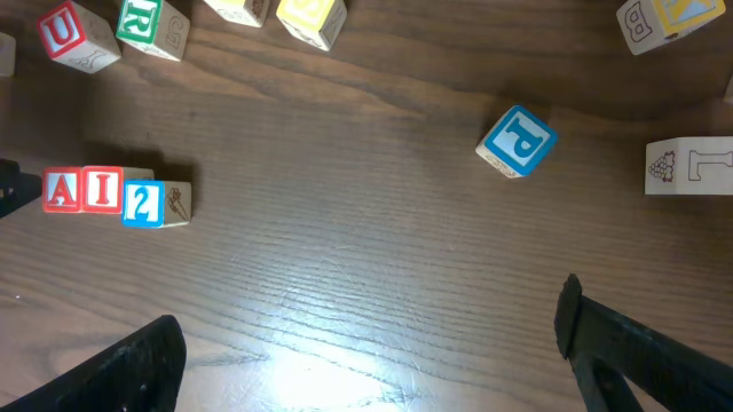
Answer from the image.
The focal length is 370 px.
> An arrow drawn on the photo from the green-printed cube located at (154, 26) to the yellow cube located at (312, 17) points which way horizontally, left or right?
Right
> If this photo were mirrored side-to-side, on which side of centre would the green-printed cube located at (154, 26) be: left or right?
Right
